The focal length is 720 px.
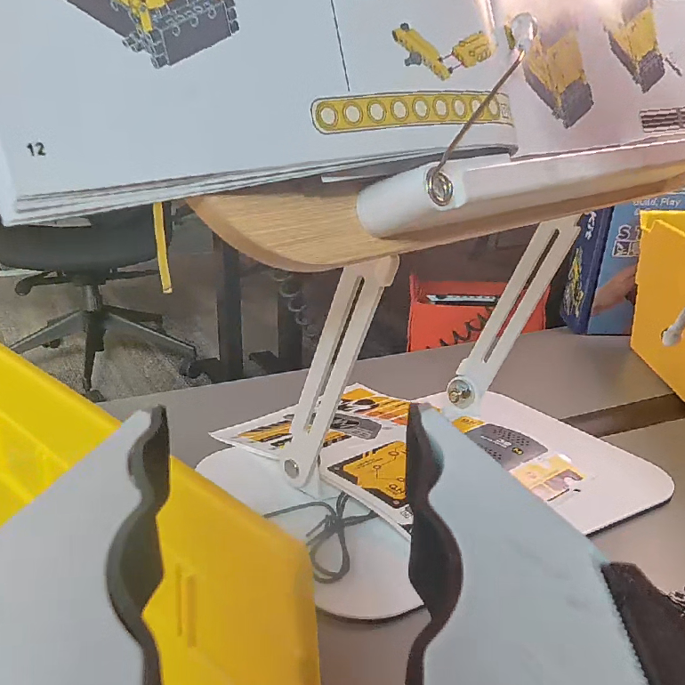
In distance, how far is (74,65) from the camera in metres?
0.187

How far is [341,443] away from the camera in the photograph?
40.6 centimetres

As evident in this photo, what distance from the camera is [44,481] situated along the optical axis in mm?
252

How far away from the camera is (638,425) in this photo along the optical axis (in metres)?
0.464

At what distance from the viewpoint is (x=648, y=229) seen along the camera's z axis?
1.883ft

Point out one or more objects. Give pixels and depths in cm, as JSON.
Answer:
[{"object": "table", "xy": [676, 418], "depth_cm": 47.9}]

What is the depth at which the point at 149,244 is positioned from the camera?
2164 mm

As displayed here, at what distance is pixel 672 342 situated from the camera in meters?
0.389

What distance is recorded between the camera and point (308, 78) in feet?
0.720

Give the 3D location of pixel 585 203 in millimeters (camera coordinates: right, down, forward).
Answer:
(99, -52, 321)
